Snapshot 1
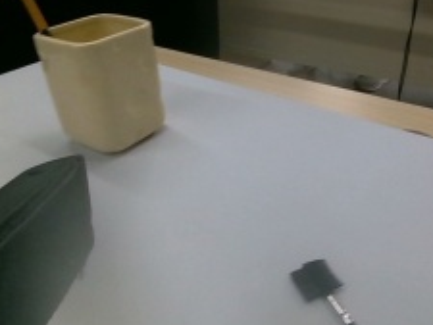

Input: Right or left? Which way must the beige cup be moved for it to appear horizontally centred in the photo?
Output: right
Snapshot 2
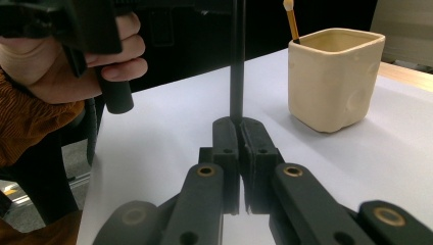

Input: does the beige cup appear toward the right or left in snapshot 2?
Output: right
